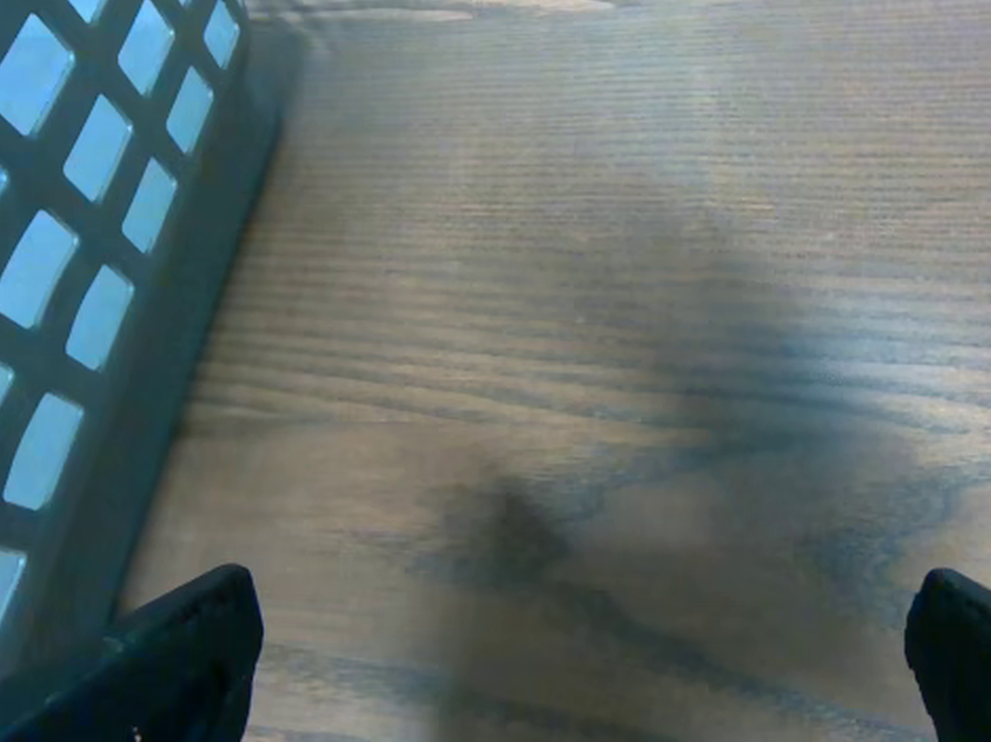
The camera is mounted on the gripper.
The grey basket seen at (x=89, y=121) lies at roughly 16.3 centimetres from the camera.
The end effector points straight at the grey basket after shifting 11.7 centimetres left and 5.3 centimetres up.
